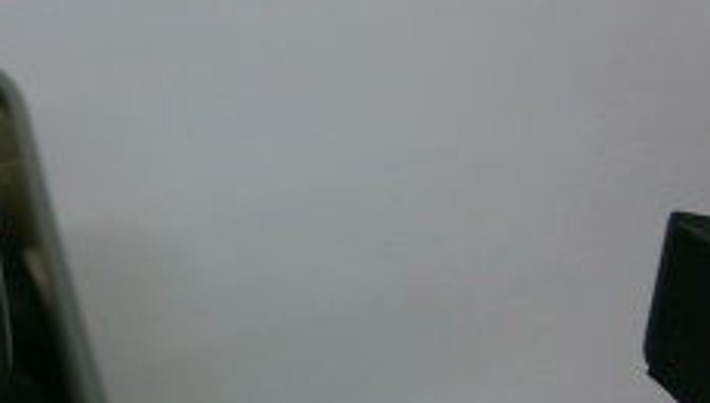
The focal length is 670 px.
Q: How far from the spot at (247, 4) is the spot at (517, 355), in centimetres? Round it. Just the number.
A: 25
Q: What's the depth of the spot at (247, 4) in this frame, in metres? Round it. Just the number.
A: 0.39
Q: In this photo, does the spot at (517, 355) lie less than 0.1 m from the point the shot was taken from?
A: Nope
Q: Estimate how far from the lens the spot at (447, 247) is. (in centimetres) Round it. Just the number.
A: 31
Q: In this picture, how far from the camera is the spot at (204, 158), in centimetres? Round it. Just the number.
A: 31
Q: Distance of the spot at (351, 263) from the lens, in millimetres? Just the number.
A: 290
